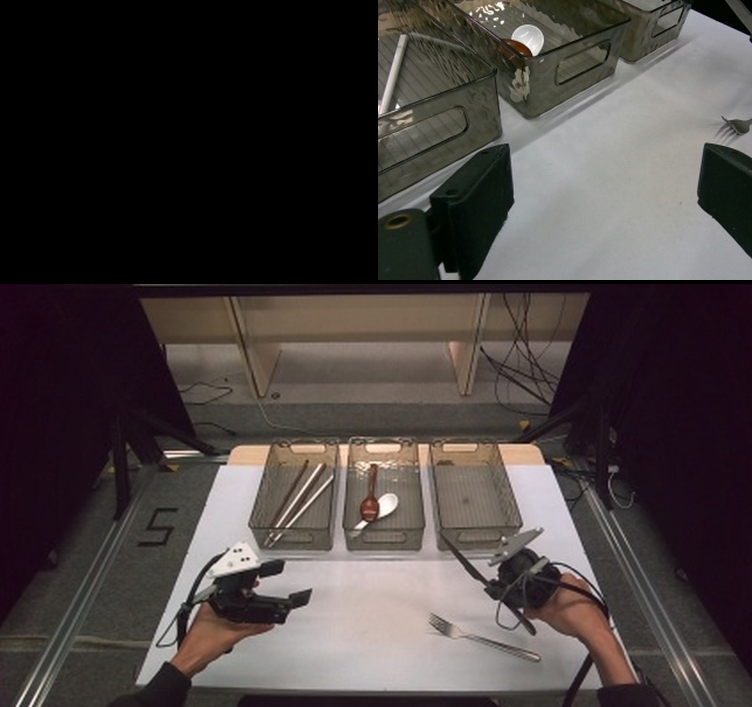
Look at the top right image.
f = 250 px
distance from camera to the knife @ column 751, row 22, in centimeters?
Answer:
28.9
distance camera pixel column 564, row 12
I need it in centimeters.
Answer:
36.3
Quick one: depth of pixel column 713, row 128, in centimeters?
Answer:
29.2
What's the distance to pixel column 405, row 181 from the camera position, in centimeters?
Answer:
20.7
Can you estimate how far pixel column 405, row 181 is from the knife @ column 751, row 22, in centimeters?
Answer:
40.2
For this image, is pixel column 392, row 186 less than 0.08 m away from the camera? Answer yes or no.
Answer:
No
